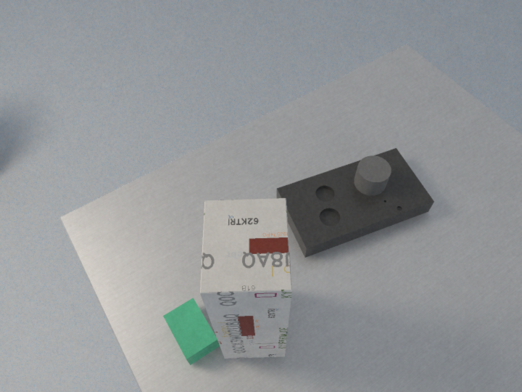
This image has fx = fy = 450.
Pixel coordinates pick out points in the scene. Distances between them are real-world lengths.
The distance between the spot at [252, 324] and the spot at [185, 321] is 6 inches.
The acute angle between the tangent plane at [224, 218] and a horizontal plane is 0 degrees.
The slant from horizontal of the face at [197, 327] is 0 degrees.
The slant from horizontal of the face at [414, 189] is 0 degrees.
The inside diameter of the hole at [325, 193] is 1 inch.
